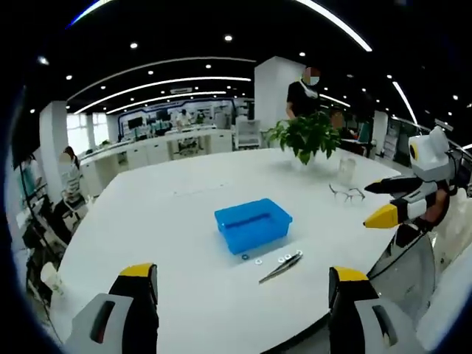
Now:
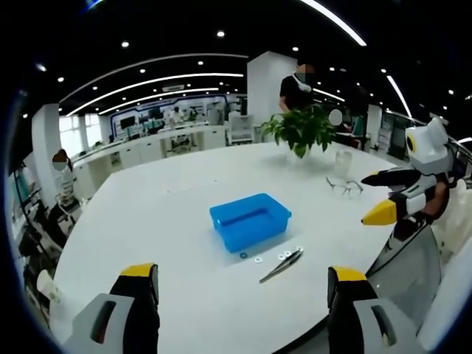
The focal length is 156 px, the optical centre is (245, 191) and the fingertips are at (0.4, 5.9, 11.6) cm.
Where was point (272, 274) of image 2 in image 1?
[271, 276]
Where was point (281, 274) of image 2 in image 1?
[280, 276]
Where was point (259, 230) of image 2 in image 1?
[261, 234]
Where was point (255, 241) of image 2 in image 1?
[257, 244]
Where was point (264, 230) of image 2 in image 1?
[266, 234]
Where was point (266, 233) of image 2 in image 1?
[268, 237]
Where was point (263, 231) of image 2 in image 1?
[265, 235]
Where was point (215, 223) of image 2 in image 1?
[220, 226]
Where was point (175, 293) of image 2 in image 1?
[178, 291]
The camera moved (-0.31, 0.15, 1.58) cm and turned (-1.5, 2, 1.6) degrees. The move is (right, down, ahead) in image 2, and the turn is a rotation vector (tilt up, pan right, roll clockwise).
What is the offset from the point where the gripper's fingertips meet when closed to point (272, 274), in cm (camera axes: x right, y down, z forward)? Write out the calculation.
Same point in image 1: (271, 276)
Lens distortion: too large to triangulate
Depth ≈ 27.0 cm
Right of the camera ≈ 5.4 cm
Down from the camera ≈ 16.2 cm
Offset = (right, down, depth) - fingertips = (5.4, 16.2, 27.0) - (0.4, 5.9, 11.6) = (5.0, 10.3, 15.4) cm
Between the fingers? no
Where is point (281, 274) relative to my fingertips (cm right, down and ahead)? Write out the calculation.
Same point in image 1: (280, 276)
Lens distortion: too large to triangulate
Depth ≈ 26.8 cm
Right of the camera ≈ 7.0 cm
Down from the camera ≈ 16.2 cm
Offset = (right, down, depth) - fingertips = (7.0, 16.2, 26.8) - (0.4, 5.9, 11.6) = (6.6, 10.3, 15.2) cm
Between the fingers? no
